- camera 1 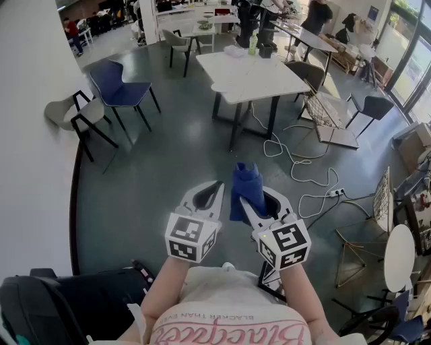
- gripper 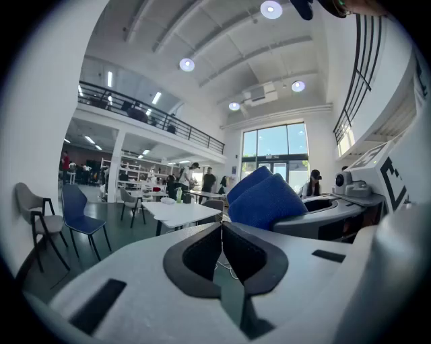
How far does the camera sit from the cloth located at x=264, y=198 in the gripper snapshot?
11 centimeters
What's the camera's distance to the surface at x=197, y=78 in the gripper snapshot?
419 centimeters
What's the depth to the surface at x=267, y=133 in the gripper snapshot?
525 centimeters
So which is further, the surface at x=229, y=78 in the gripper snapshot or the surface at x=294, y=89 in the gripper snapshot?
the surface at x=229, y=78 in the gripper snapshot
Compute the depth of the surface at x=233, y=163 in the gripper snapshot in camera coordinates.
605 centimeters
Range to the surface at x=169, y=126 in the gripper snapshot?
398 centimeters
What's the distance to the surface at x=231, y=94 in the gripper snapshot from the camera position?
489 centimeters
